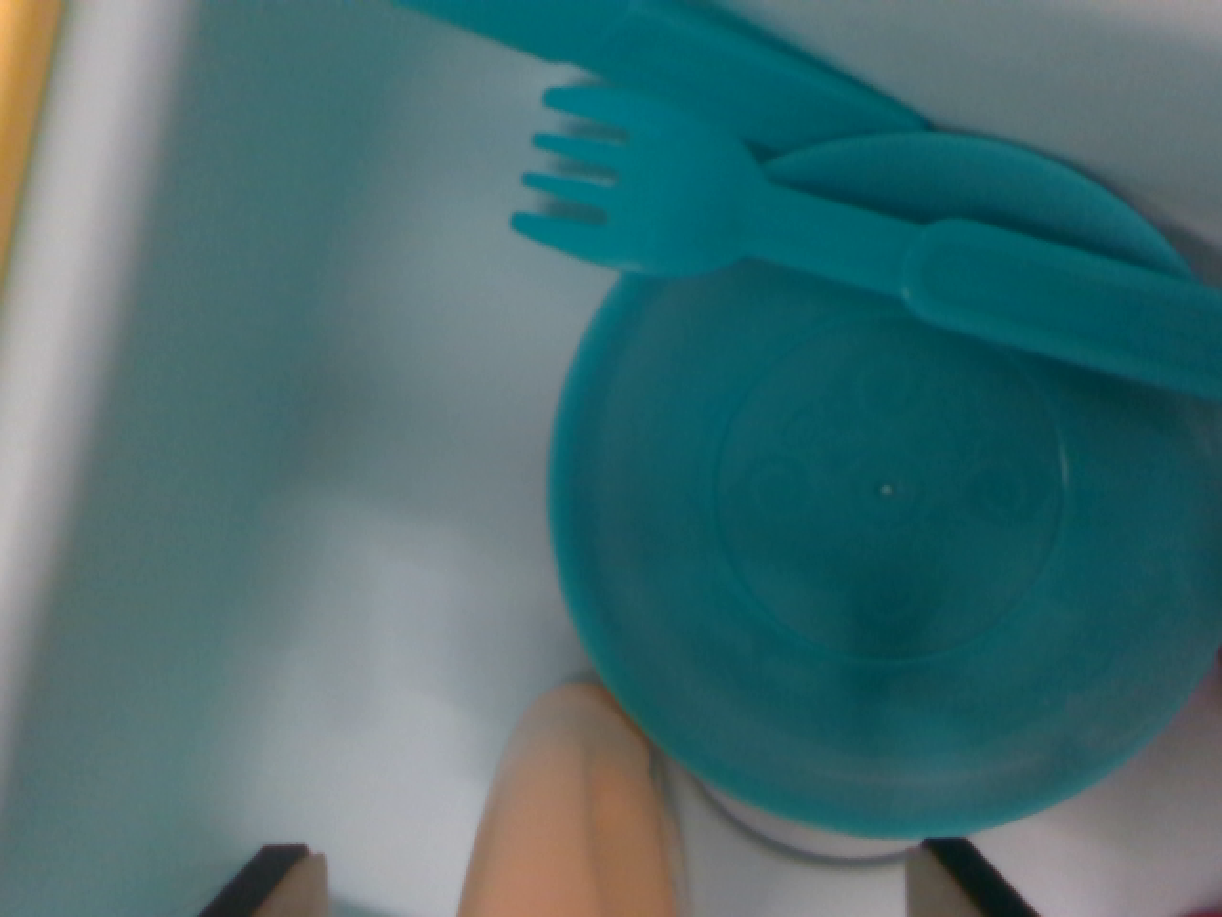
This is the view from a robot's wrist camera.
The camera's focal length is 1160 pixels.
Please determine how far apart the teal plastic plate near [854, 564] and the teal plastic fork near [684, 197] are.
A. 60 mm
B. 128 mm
A

